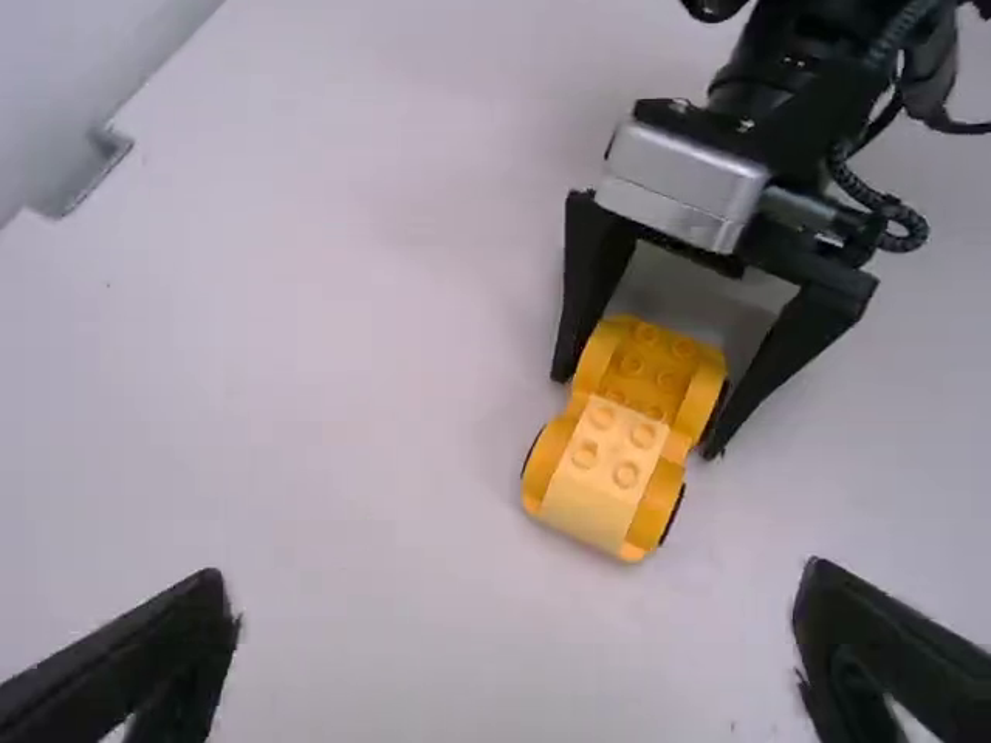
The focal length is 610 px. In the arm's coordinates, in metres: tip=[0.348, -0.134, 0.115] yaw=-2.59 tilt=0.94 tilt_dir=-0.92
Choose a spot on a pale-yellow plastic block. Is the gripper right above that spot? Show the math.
Pale-yellow plastic block: pixel (604, 472)
Spot straight below the gripper: (566, 649)
Error right in the picture ~ 0.018 m
Error up in the picture ~ 0.056 m
Picture right, in the arm's axes = (cos(yaw), sin(yaw)) = (cos(-2.59), sin(-2.59)) = (-0.852, -0.524)
Picture up, in the arm's axes = (-sin(yaw), cos(yaw)) = (0.524, -0.852)
Move = error right * picture right + error up * picture up = 0.018 * (-0.852, -0.524) + 0.056 * (0.524, -0.852) = (0.014, -0.057) m
Target = tip + move = (0.348, -0.134) + (0.014, -0.057) = (0.362, -0.191) m
Distance to move = sqrt(0.014**2 + (-0.057)**2) = 0.059 m
Lined up (within 0.02 m)? 0.059 >= 0.02, so no
